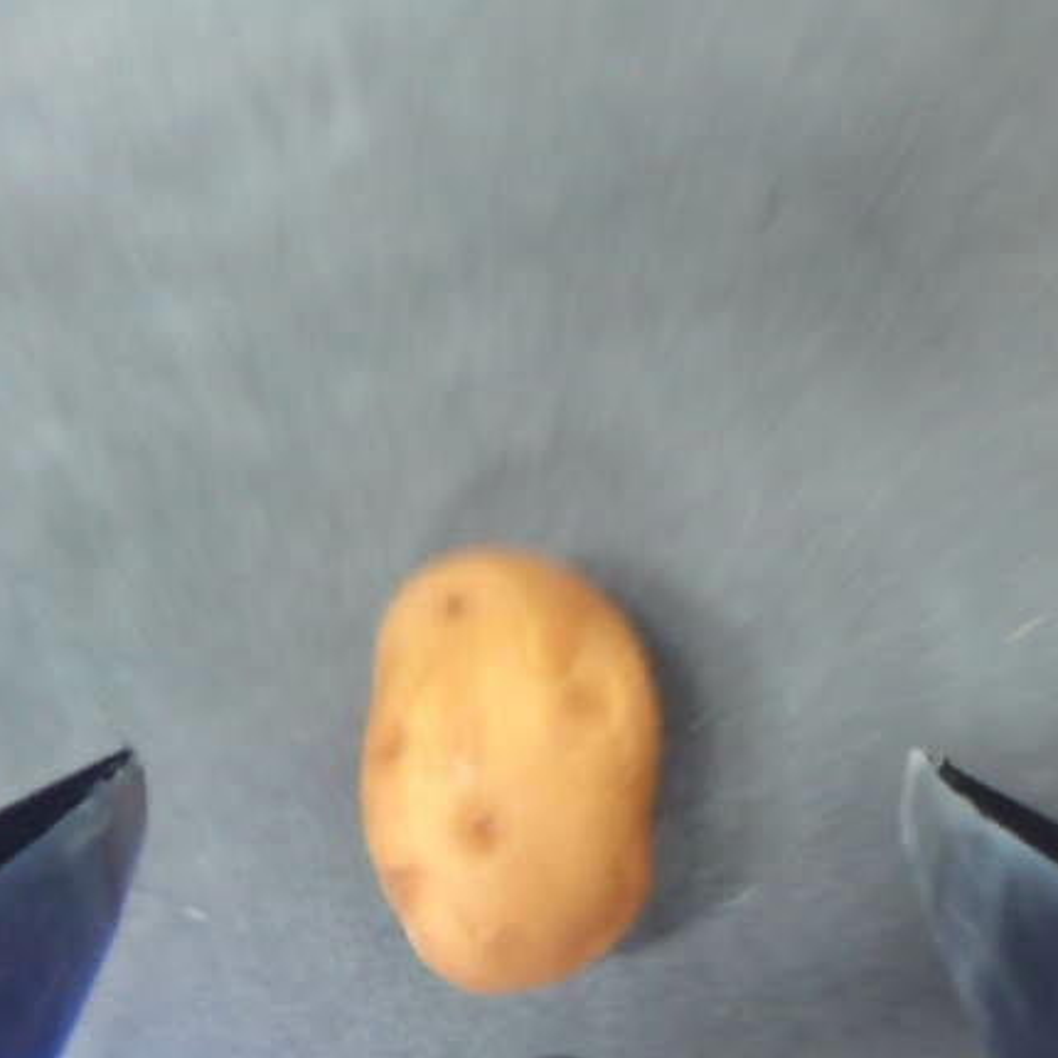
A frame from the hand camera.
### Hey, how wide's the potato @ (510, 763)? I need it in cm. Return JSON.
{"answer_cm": 6.0}

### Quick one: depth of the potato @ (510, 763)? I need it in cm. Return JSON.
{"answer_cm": 21.1}

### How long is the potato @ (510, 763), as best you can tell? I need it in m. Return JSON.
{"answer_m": 0.088}

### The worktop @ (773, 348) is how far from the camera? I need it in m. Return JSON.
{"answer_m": 0.288}

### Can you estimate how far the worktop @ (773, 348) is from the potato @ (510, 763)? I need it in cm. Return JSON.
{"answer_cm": 13.8}

